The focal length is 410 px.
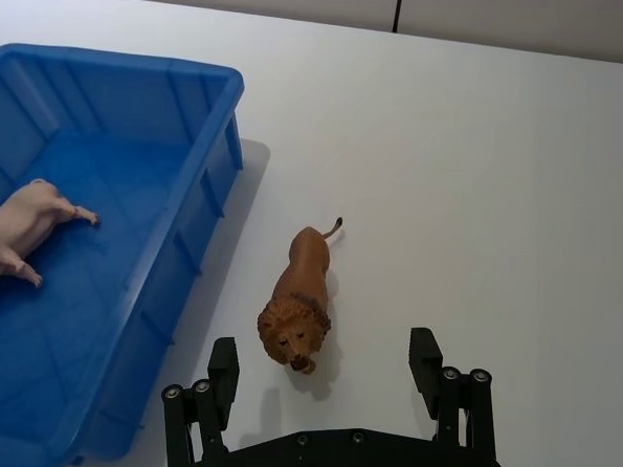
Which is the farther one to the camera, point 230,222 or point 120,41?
point 120,41

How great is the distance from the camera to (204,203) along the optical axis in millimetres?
256

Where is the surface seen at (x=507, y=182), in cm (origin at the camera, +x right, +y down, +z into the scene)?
(14.7, -3.8, 30.8)

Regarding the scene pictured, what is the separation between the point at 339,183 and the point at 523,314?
15.1cm

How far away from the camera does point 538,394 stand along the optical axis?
0.221 m

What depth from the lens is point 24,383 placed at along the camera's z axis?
0.224m

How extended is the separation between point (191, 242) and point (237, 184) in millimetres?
79

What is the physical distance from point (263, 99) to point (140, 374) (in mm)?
251

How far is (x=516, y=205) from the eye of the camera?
296 millimetres

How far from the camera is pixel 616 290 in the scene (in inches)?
10.09

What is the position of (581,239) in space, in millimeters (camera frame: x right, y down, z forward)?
(184, 4, 278)

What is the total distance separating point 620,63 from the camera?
39.1 centimetres

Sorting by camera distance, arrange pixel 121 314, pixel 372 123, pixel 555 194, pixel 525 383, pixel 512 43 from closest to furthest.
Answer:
1. pixel 121 314
2. pixel 525 383
3. pixel 555 194
4. pixel 372 123
5. pixel 512 43

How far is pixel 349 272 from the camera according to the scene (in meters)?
0.266

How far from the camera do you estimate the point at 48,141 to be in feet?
1.072

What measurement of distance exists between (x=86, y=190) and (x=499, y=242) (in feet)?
0.972

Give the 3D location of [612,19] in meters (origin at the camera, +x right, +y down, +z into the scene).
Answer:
(0.270, -0.193, 0.372)

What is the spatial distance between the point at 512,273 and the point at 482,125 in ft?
0.467

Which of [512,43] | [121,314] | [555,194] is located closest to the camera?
[121,314]

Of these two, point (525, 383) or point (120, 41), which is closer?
point (525, 383)

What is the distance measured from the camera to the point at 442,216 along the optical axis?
0.291m

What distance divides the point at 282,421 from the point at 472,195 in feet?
0.668
